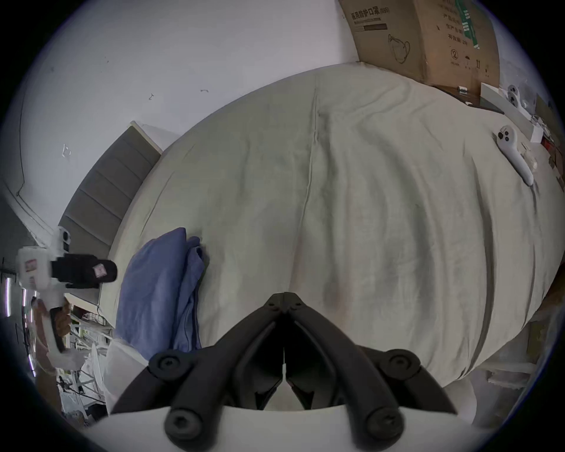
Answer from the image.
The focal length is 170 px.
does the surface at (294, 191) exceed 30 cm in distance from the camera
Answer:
no
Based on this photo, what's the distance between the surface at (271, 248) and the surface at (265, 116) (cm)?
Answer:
roughly 39.7 cm
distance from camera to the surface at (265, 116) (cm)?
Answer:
roughly 40.1 cm
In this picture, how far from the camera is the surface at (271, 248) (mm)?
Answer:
roughly 186 mm
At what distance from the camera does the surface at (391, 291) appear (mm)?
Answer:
roughly 118 mm
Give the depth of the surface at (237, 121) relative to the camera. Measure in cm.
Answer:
roughly 48.0 cm
